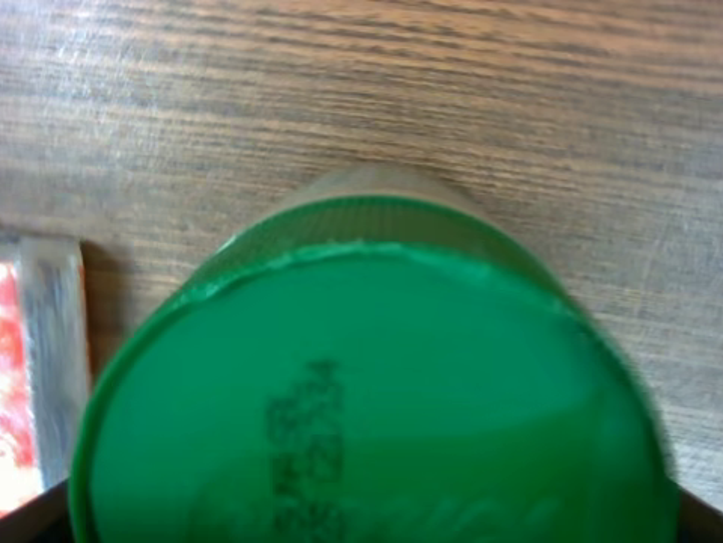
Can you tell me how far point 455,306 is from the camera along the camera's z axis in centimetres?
5.5

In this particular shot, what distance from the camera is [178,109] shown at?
0.123 m

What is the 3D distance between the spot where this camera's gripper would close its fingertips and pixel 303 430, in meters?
0.042

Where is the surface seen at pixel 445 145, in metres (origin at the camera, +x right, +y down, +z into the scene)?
(0.021, -0.031, 0.122)

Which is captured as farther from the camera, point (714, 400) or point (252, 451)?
point (714, 400)

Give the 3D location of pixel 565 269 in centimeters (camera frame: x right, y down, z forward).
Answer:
(5.5, -0.1, 12.9)

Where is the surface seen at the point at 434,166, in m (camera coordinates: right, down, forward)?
(0.019, -0.027, 0.123)

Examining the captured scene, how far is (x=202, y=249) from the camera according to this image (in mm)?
134

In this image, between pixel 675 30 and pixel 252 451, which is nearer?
pixel 252 451

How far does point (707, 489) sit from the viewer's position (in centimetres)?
14.7

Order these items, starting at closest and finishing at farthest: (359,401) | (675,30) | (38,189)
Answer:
(359,401), (675,30), (38,189)

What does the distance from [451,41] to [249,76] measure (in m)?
0.049

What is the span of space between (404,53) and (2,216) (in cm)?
11.6

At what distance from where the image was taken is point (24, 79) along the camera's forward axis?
0.403ft

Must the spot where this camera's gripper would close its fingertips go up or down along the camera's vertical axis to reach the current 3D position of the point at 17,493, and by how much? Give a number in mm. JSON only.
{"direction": "down", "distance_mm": 23}

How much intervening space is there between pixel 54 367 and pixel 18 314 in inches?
0.74

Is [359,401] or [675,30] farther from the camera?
[675,30]

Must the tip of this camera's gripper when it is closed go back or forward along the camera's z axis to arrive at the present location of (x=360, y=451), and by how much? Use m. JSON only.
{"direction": "back", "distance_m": 0.037}

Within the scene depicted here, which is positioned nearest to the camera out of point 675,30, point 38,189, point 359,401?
point 359,401

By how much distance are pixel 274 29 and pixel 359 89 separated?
0.080 ft

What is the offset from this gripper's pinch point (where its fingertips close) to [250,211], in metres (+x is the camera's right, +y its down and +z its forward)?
(-0.031, -0.050, 0.035)

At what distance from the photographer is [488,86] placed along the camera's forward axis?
11.7 centimetres

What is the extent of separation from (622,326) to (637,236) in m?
0.026

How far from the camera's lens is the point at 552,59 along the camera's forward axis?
114mm

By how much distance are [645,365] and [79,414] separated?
0.530ft

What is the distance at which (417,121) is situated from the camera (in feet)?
0.395

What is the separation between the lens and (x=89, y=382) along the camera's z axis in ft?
0.475
